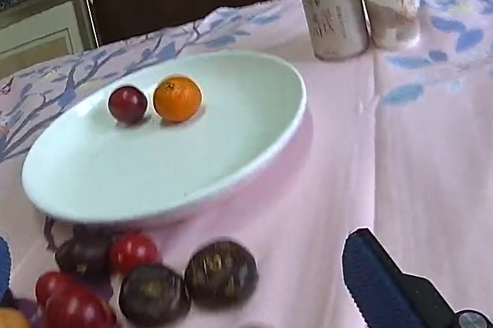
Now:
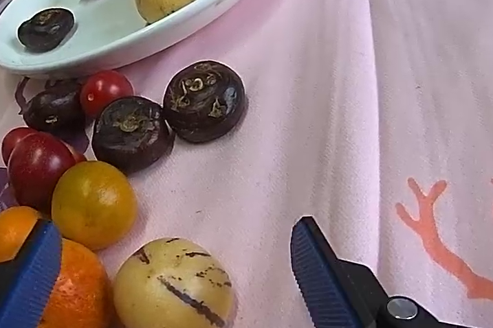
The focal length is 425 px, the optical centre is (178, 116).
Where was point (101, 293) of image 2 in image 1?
out of view
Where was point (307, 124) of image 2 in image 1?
[307, 306]
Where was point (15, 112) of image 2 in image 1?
[43, 247]
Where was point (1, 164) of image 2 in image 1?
[30, 298]
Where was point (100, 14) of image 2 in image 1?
[130, 162]
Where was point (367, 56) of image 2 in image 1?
hidden
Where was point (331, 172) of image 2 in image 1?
out of view
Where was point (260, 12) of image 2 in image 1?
[277, 186]
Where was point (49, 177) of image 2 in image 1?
out of view
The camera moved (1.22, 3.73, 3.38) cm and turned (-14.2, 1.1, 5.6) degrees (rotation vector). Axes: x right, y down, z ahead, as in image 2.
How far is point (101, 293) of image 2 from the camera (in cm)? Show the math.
Same point in image 1: out of view, so can't triangulate
Estimated depth ≈ 14.2 cm
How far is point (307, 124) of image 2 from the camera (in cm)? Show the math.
Same point in image 1: (307, 306)
Lens distortion: too large to triangulate
Estimated depth ≈ 18.4 cm
